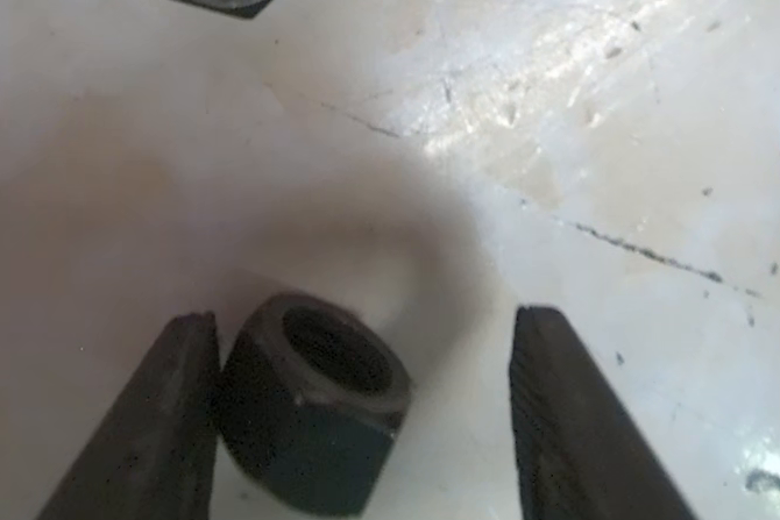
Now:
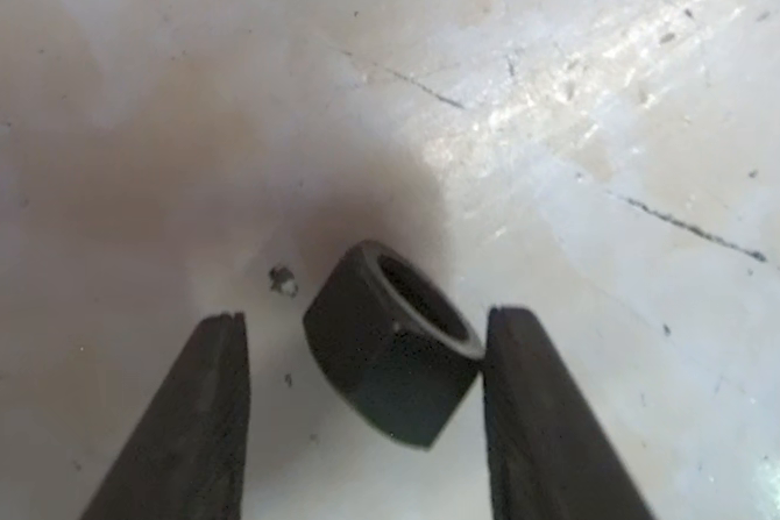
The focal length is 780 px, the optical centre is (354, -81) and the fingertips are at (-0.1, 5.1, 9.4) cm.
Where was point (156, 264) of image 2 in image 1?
[64, 323]
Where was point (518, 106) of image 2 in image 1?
[457, 132]
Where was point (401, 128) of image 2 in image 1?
[330, 161]
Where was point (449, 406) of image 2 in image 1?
[375, 469]
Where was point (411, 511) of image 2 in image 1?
out of view
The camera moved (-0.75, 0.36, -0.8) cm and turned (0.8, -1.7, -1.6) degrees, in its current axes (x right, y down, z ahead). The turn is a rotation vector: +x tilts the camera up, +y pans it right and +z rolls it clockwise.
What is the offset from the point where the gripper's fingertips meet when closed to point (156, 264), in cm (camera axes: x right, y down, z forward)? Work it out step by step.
Match in image 1: (64, 323)
Lens distortion: small
Without the rotation = (64, 323) rotated by (-0.8, 1.7, 1.6) degrees = (77, 325)
Shift in x = 77 - 156 = -79 px
Pixels from centre = 77 - 354 = -277 px
Depth = (focal length × move right - pixels from centre × move ahead) / shift = (780 × (-0.75) - (-277) × (-0.8)) / (-79) = (-585 - 221.6) / (-79) = -806.6 / (-79) = 10.2 cm
Right of the camera ≈ -2.6 cm
Down from the camera ≈ 4.2 cm
From the fingertips = (right, down, depth) - fingertips = (-2.6, 4.2, 10.2) - (-0.1, 5.1, 9.4) = (-2.5, -0.9, 0.8) cm
Between the fingers? maybe
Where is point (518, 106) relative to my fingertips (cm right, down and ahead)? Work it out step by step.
Match in image 1: (457, 132)
Lens distortion: small
Without the rotation = (457, 132) rotated by (-0.8, 1.7, 1.6) degrees = (475, 148)
Shift in x = 475 - 518 = -43 px
Pixels from centre = 475 - 354 = 121 px
Depth = (focal length × move right - pixels from centre × move ahead) / shift = (780 × (-0.75) - 121 × (-0.8)) / (-43) = (-585 - (-96.8)) / (-43) = -488.2 / (-43) = 11.4 cm
Right of the camera ≈ 2.4 cm
Down from the camera ≈ 2.5 cm
From the fingertips = (right, down, depth) - fingertips = (2.4, 2.5, 11.4) - (-0.1, 5.1, 9.4) = (2.5, -2.6, 2.0) cm
Between the fingers? no
